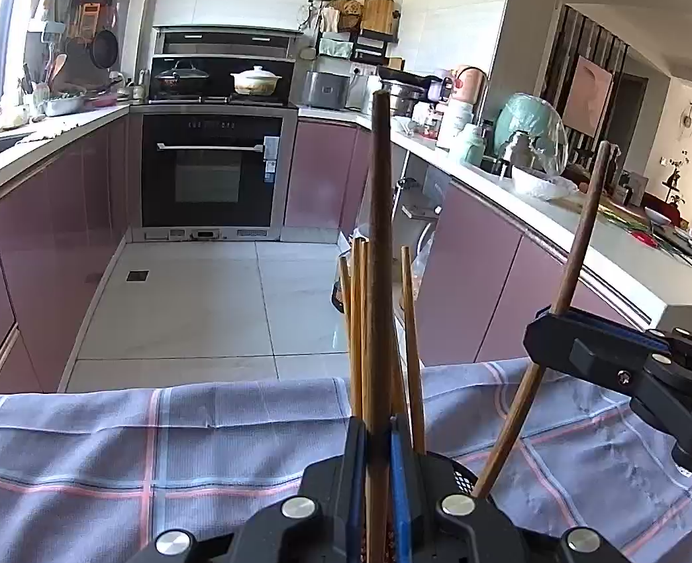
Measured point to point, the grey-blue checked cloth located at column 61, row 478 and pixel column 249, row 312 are 60.0 in apart.
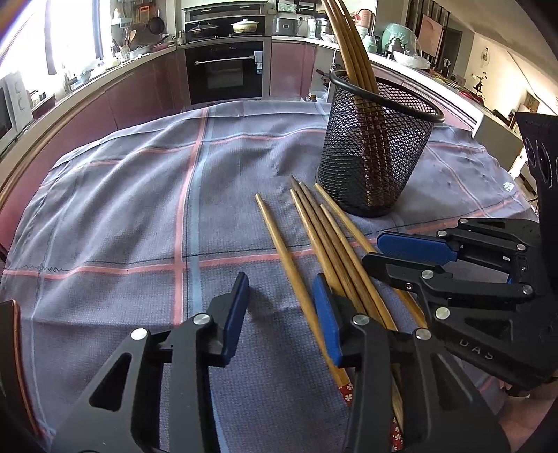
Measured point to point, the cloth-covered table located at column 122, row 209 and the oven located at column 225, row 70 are 85.2 in apart.
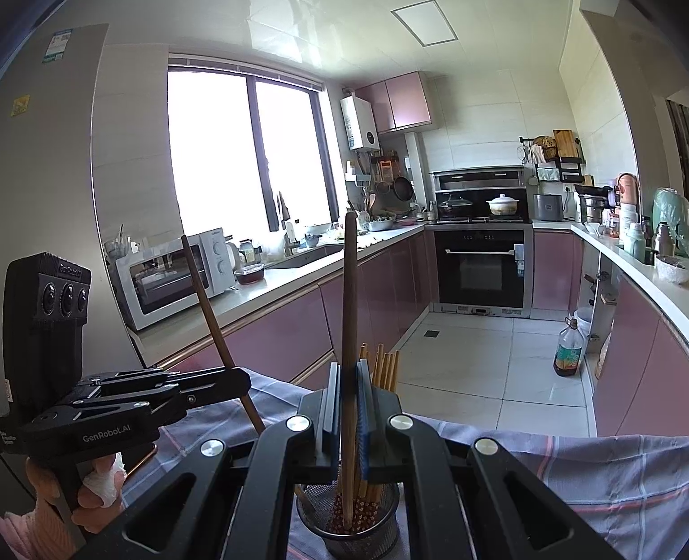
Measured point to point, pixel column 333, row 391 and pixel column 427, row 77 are 119.2 in apart.
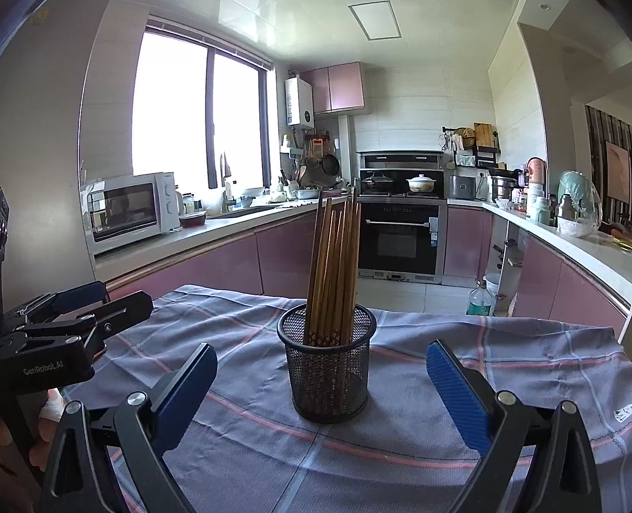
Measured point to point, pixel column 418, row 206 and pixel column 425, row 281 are 28.0 in apart.
